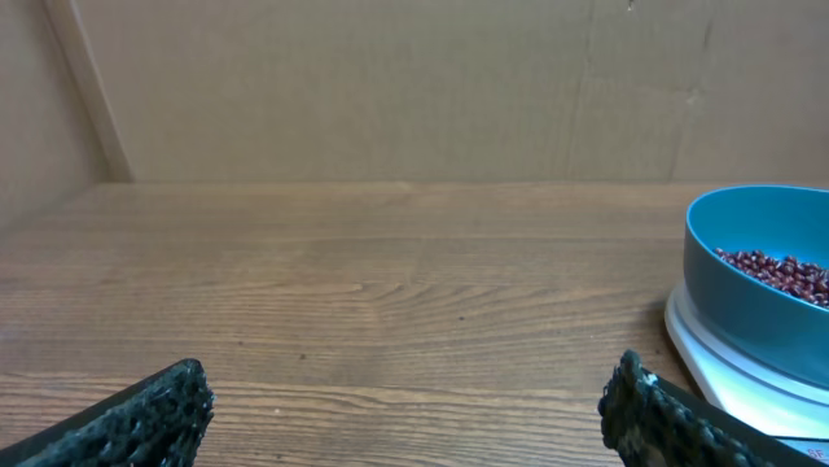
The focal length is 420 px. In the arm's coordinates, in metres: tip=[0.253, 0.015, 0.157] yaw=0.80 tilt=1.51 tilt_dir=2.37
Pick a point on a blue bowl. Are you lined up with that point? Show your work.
Blue bowl: pixel (764, 218)
Spot straight below the gripper: below the image
Gap right in the image ~ 0.276 m
Gap up in the image ~ 0.231 m
Image right, in the arm's axes = (cos(yaw), sin(yaw)) = (cos(0.80), sin(0.80)) = (0.697, 0.717)
Image up, in the arm's axes = (-sin(yaw), cos(yaw)) = (-0.717, 0.697)
Move = gap right * image right + gap up * image up = 0.276 * (0.697, 0.717) + 0.231 * (-0.717, 0.697) = (0.027, 0.359) m
Goal = tip + move = (0.253, 0.015) + (0.027, 0.359) = (0.280, 0.374) m
Distance to move = sqrt(0.027**2 + 0.359**2) = 0.360 m
Lined up (within 0.02 m)? 0.360 >= 0.02, so no
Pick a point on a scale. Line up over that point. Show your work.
Scale: pixel (775, 402)
Spot straight below the gripper: below the image
Gap right in the image ~ 0.214 m
Gap up in the image ~ 0.103 m
Image right, in the arm's axes = (cos(yaw), sin(yaw)) = (cos(0.80), sin(0.80)) = (0.697, 0.717)
Image up, in the arm's axes = (-sin(yaw), cos(yaw)) = (-0.717, 0.697)
Move = gap right * image right + gap up * image up = 0.214 * (0.697, 0.717) + 0.103 * (-0.717, 0.697) = (0.075, 0.225) m
Goal = tip + move = (0.253, 0.015) + (0.075, 0.225) = (0.328, 0.240) m
Distance to move = sqrt(0.075**2 + 0.225**2) = 0.237 m
Already lined up (within 0.02 m)? 0.237 >= 0.02, so no
